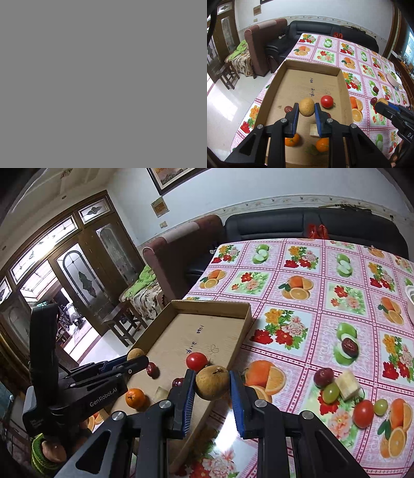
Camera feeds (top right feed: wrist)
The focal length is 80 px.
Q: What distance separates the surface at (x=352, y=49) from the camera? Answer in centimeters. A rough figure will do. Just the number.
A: 40
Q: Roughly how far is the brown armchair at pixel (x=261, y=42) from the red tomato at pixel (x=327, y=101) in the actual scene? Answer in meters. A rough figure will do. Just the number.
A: 1.27
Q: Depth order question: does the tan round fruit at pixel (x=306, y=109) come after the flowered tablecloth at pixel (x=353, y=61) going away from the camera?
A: No.
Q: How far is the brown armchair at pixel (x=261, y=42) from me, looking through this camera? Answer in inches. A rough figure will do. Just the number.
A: 38
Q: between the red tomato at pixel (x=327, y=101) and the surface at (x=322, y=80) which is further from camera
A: surface at (x=322, y=80)
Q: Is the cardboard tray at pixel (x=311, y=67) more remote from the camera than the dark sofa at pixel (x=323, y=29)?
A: No.
